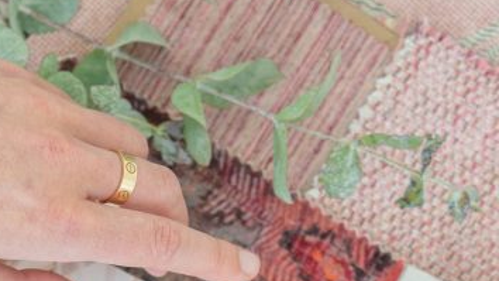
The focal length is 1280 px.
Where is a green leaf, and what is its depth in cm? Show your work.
Position in the image: (238, 81)
Opposite edges: (202, 92), (276, 69)
Apparent span = √((276 − 202)² + (92 − 69)²) = 77 px
True span ≈ 3.3 cm
Depth = focal length × true span / apparent span = 1280 × 3.3 / 77 = 54.9 cm
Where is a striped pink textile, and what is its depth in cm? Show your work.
Position in the image: (257, 36)
Opposite edges: (152, 4), (358, 103)
Apparent span = √((358 − 152)² + (103 − 4)²) = 229 px
True span ≈ 10.0 cm
Depth = focal length × true span / apparent span = 1280 × 10.0 / 229 = 55.9 cm
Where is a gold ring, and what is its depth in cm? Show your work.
Position in the image: (124, 180)
Opposite edges: (120, 204), (128, 156)
Apparent span = √((128 − 120)² + (204 − 156)²) = 49 px
True span ≈ 1.8 cm
Depth = focal length × true span / apparent span = 1280 × 1.8 / 49 = 47.0 cm
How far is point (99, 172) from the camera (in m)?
0.475
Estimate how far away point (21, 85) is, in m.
0.477
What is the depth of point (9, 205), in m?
0.460
